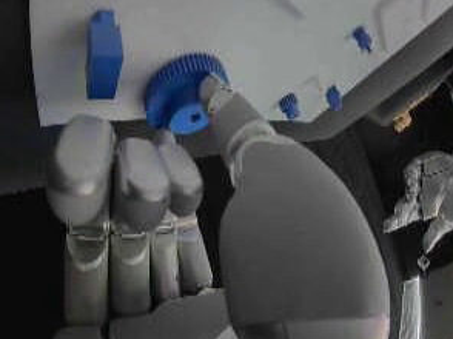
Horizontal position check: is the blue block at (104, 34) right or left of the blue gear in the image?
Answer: Left
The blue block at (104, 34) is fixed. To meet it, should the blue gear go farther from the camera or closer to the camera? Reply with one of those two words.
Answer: Closer
